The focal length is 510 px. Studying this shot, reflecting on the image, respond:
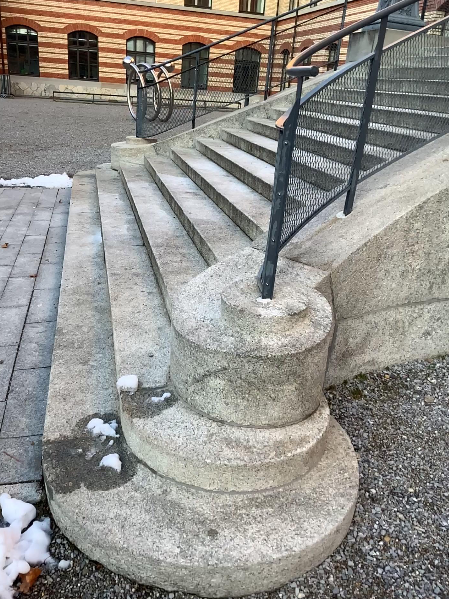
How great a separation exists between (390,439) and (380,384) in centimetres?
49

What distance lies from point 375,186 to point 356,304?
715mm

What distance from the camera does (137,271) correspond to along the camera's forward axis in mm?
3527

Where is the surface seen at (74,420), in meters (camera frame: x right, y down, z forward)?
(-0.66, 0.54, 2.27)

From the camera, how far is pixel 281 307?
206cm

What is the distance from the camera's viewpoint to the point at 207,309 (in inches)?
87.8

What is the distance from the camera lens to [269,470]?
191cm

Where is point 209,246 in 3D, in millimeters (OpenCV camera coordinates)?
(-99, -355, 3420)

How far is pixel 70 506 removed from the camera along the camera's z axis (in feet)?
6.07

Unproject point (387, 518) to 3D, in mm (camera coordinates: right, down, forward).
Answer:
(646, 867, 2031)

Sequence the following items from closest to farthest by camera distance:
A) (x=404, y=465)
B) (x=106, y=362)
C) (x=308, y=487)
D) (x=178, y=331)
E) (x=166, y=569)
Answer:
(x=166, y=569)
(x=308, y=487)
(x=178, y=331)
(x=404, y=465)
(x=106, y=362)

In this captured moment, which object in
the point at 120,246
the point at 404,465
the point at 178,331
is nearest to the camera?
the point at 178,331

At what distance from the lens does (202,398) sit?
6.83 ft

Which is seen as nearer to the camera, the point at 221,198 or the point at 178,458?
the point at 178,458

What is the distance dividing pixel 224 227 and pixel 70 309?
1243mm

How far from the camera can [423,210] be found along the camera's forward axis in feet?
9.09

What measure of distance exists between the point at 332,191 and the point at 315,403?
116 centimetres

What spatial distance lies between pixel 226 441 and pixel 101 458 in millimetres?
506

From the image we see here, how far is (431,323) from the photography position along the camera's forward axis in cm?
311

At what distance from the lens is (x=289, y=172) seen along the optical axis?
8.06ft

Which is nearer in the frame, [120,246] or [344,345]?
[344,345]

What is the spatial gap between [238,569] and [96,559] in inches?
19.9

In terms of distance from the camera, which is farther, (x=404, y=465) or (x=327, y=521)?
(x=404, y=465)
